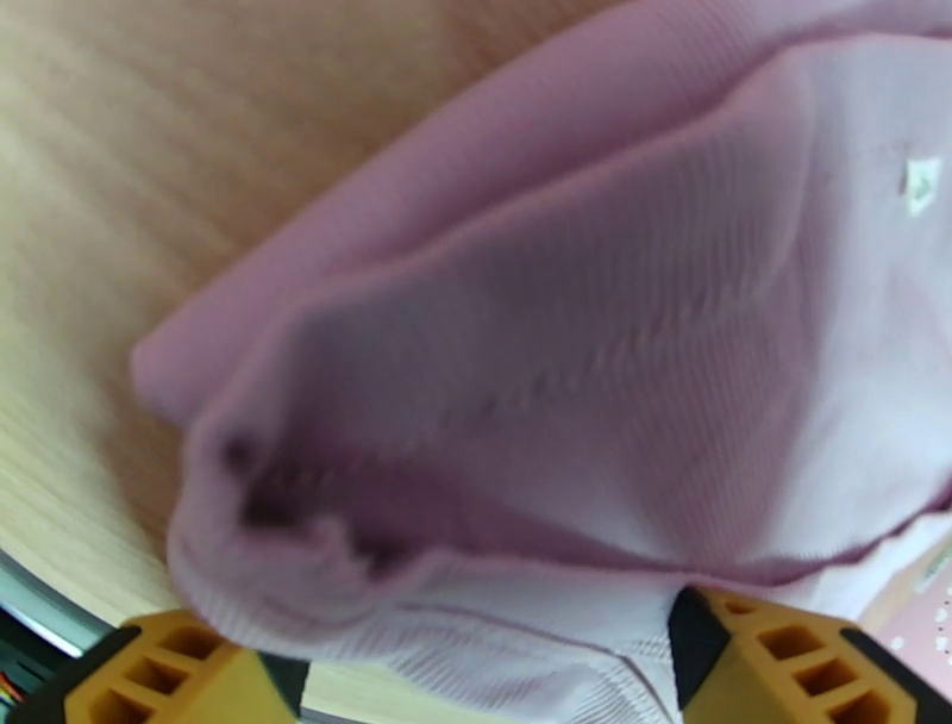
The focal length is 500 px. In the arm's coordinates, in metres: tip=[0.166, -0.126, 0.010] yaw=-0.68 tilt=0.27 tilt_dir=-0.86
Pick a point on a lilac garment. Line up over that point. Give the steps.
Lilac garment: pixel (606, 348)
Going straight down, the gripper lands at: (496, 616)
Gap right in the image ≈ 0.013 m
Gap up in the image ≈ 0.058 m
Image right, in the arm's axes = (cos(yaw), sin(yaw)) = (cos(-0.68), sin(-0.68)) = (0.778, -0.629)
Image up, in the arm's axes = (-sin(yaw), cos(yaw)) = (0.629, 0.778)
Move = gap right × image right + gap up × image up = 0.013 × (0.778, -0.629) + 0.058 × (0.629, 0.778) = (0.047, 0.037) m
Target = tip + move = (0.166, -0.126) + (0.047, 0.037) = (0.213, -0.089) m
Length of the move = √(0.047² + 0.037²) = 0.060 m
Lined up already (within 0.02 m)? 0.060 ≥ 0.02, so no
